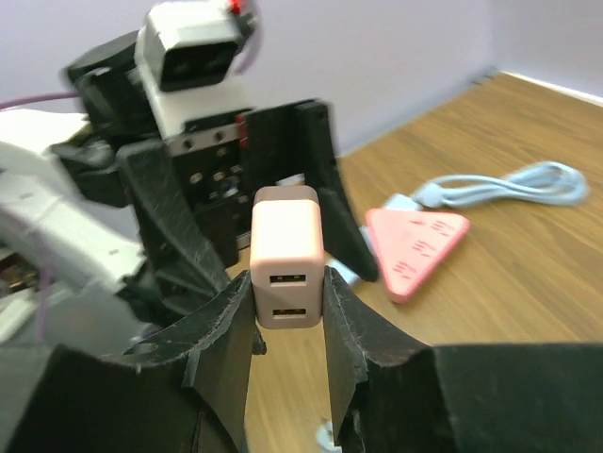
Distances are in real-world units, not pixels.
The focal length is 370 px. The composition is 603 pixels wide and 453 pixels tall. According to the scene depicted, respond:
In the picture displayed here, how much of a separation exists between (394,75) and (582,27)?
319 millimetres

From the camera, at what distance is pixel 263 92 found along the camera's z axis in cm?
72.6

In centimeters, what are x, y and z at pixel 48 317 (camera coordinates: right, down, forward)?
(-54.6, 18.9, 78.9)

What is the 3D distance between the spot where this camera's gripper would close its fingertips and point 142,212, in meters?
0.097

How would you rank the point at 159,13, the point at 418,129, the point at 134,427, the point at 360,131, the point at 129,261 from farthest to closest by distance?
the point at 360,131, the point at 418,129, the point at 129,261, the point at 159,13, the point at 134,427

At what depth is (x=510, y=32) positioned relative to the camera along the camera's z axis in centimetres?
73.5

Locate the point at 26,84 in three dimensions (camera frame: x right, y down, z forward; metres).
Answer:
(-0.455, -0.238, 0.605)

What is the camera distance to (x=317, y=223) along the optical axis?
0.138m

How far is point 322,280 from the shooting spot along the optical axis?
0.427 ft

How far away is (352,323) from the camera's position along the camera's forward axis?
9.0 centimetres

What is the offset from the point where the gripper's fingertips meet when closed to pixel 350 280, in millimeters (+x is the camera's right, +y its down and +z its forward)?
(70, 52, 369)

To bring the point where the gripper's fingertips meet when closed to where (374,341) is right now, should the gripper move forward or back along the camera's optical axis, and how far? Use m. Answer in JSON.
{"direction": "back", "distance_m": 0.072}

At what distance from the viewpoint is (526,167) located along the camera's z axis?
564 mm

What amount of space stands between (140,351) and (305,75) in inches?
29.04

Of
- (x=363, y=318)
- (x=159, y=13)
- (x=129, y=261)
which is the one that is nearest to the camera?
(x=363, y=318)

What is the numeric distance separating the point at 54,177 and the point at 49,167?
0.043 ft

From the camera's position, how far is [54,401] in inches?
1.31

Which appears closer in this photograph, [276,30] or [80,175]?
[80,175]

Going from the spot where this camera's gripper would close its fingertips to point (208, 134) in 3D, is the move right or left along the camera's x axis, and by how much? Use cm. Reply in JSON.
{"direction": "left", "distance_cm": 5.0}

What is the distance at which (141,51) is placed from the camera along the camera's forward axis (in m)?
0.211

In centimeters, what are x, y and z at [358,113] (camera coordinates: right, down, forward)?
(12.0, -25.1, 80.7)

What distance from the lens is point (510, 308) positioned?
427 mm

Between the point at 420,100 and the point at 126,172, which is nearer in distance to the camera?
the point at 126,172

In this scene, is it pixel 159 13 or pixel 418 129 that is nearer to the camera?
pixel 159 13

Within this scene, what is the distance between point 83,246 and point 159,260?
1.070 feet

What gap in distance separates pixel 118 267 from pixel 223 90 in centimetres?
35.3

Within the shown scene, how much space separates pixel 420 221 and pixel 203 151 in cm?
36.4
